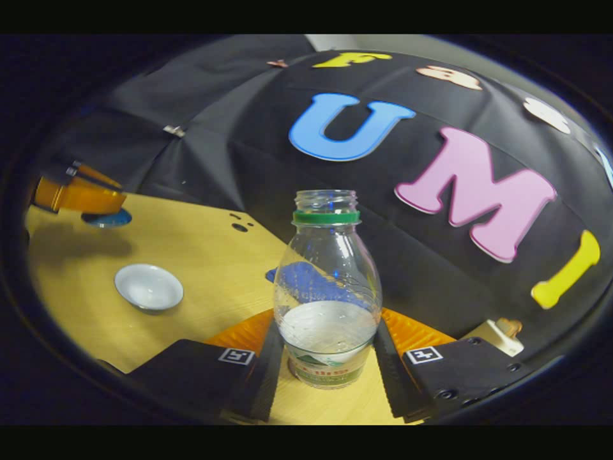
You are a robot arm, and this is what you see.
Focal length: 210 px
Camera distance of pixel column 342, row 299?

~9.9 centimetres

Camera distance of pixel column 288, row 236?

~68.9 centimetres

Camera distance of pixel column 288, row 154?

~65.1 centimetres

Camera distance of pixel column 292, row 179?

~65.4 centimetres

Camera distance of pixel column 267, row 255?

~58.5 centimetres

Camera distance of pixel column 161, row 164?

~73.1 centimetres

